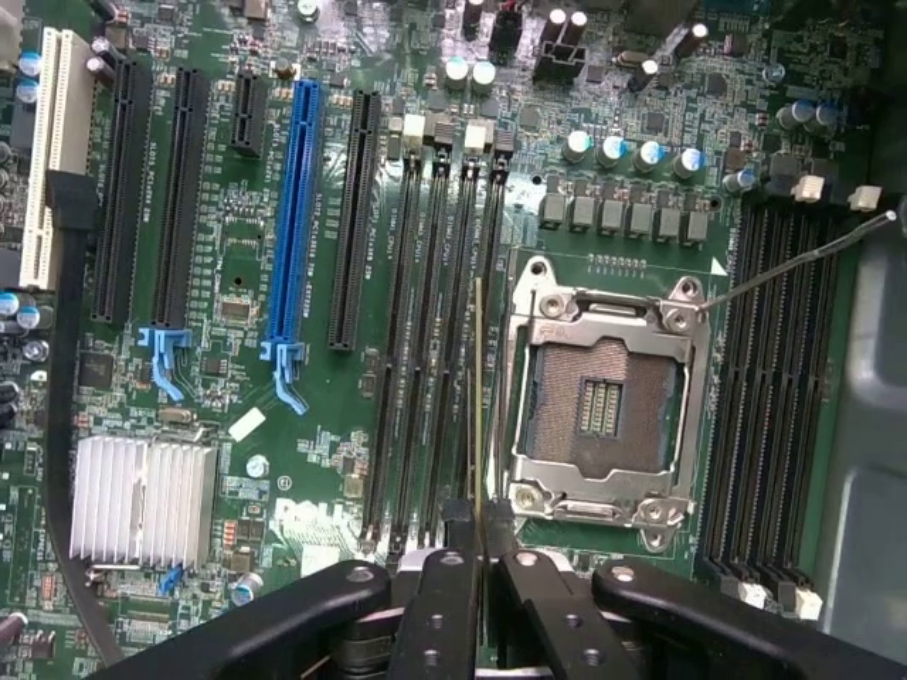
If I tell you to grab whichever is farther left in the image, which do you take, the silver heatsink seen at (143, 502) or the processor socket?
A. the silver heatsink
B. the processor socket

A

Does the silver heatsink fall inside the left half of the frame?
A. no
B. yes

B

If each half of the frame held a separate inventory, which half's inventory, right or left, would contain the processor socket?
A. right
B. left

A

